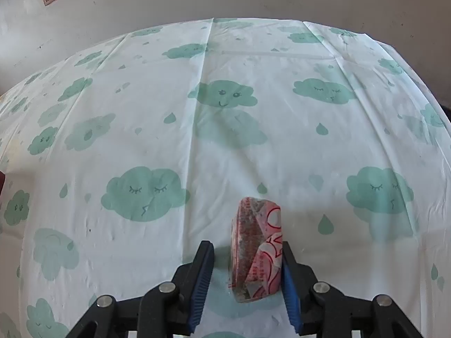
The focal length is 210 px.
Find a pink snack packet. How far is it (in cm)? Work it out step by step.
Pixel: (256, 250)
Opposite edges: (231, 249), (282, 249)
Apparent span = 282 - 231 = 51 px
Actual span ~ 2.4 cm
Distance = focal length * actual span / apparent span = 210 * 2.4 / 51 = 9.9 cm
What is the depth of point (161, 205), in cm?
14.2
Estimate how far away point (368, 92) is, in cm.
20.7
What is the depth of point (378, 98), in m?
0.204
